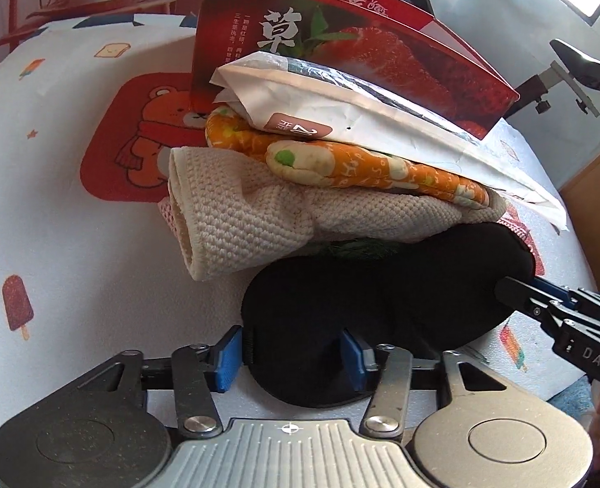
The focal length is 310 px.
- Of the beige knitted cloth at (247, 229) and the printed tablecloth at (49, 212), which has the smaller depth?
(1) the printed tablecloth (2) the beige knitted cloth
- 2
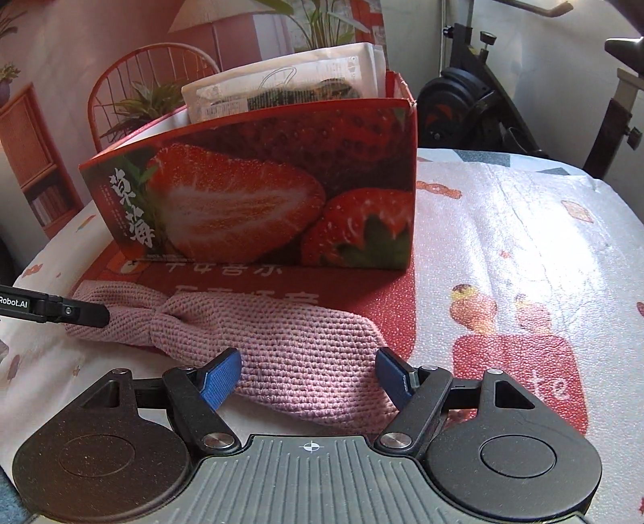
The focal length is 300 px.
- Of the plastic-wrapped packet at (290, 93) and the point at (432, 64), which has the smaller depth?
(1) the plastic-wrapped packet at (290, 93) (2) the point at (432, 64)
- 1
